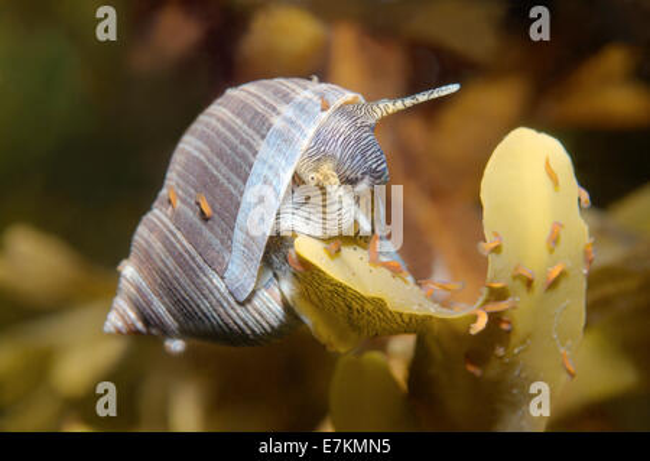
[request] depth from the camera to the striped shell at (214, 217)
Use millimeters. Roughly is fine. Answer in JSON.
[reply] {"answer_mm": 54}
